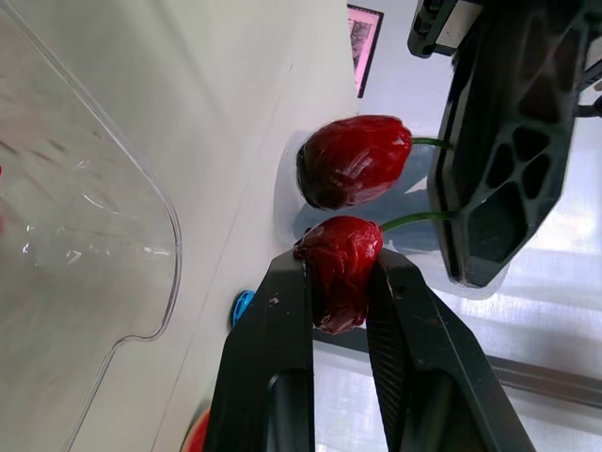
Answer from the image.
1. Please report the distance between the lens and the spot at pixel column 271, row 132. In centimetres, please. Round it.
About 40 centimeters.
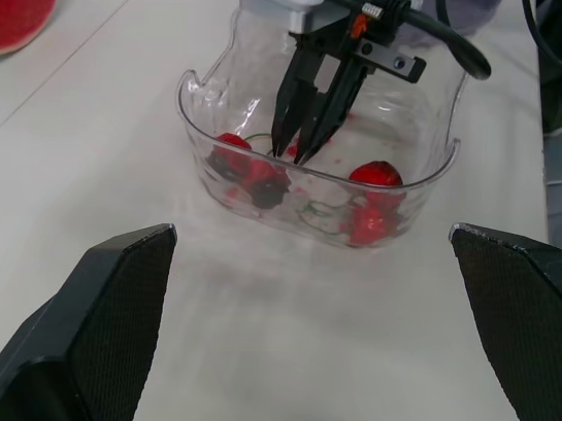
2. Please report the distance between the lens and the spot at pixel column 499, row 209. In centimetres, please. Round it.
About 27 centimeters.
